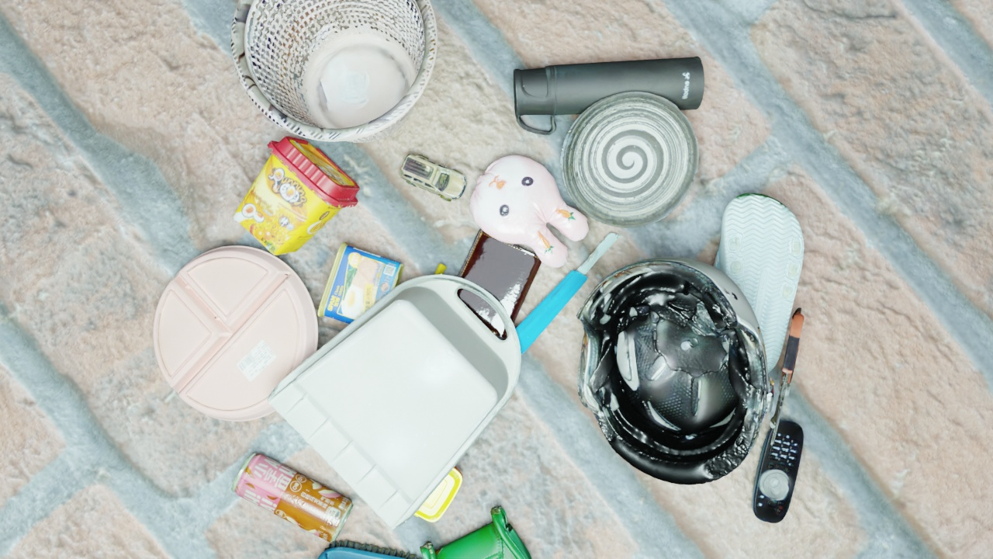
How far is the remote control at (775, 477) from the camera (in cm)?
94.3
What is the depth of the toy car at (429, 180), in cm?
94.7
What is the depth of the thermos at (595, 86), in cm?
94.6
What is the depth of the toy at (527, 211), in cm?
93.6
